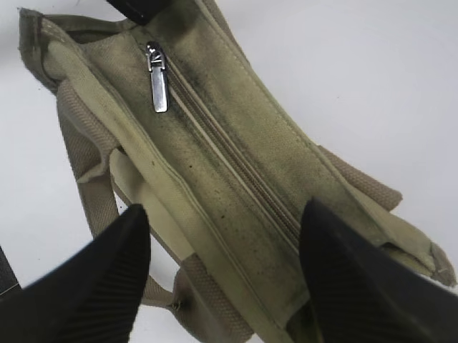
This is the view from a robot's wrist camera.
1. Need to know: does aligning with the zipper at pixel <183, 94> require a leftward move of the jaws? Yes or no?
yes
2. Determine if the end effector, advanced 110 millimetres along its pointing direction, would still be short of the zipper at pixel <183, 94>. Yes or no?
no
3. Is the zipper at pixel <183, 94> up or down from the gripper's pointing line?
up
